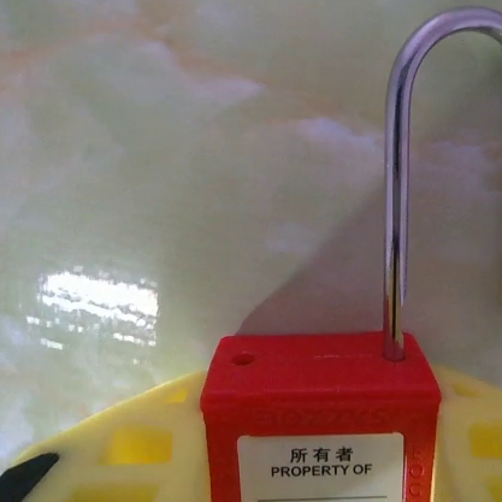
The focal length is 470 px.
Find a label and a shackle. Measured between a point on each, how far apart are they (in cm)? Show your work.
Label: at (271, 468), depth ≈ 6.3 cm
Shackle: at (471, 19), depth ≈ 7.9 cm
Difference across the image ≈ 7.5 cm
Depth difference = 7.9 − 6.3 = 1.6 cm
Total distance = √(difference across the image² + depth difference²) = √(7.5² + 1.6²) = 7.7 cm
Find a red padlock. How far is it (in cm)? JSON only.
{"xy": [316, 418], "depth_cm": 7.1}
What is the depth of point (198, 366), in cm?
9.4
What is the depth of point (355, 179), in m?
0.09
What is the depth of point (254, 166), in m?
0.09
